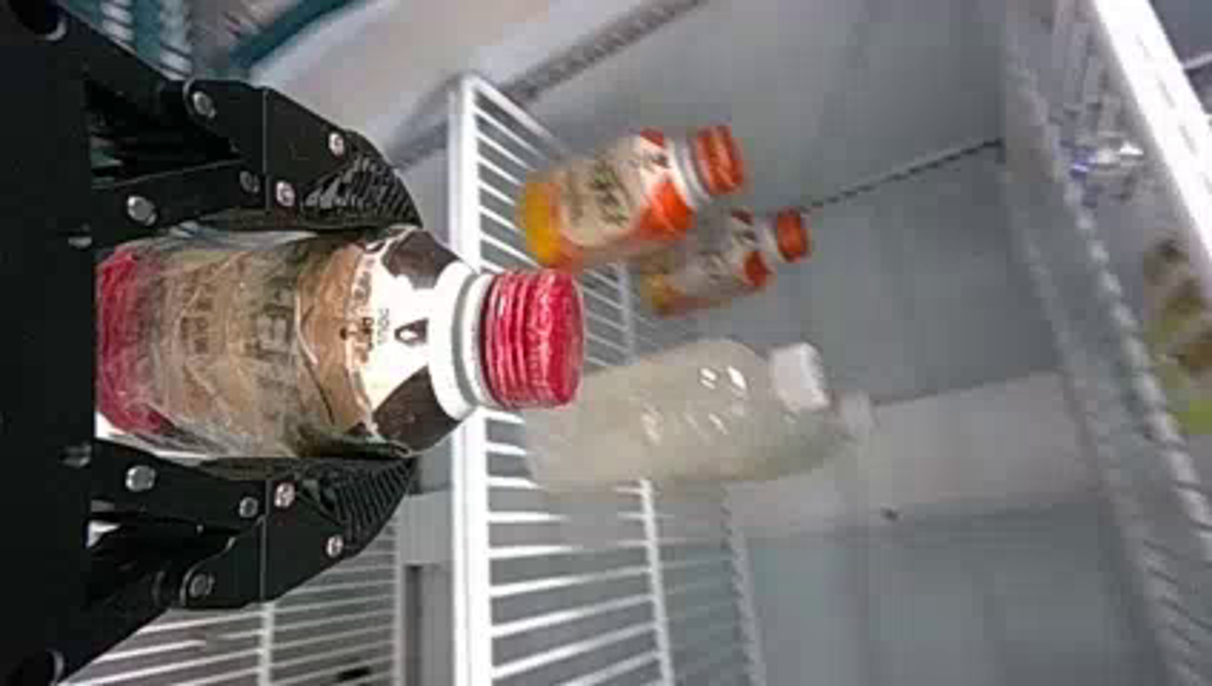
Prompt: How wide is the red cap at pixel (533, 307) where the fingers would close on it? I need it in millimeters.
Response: 26 millimeters

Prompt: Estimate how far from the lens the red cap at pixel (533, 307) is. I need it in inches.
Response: 6.2 inches

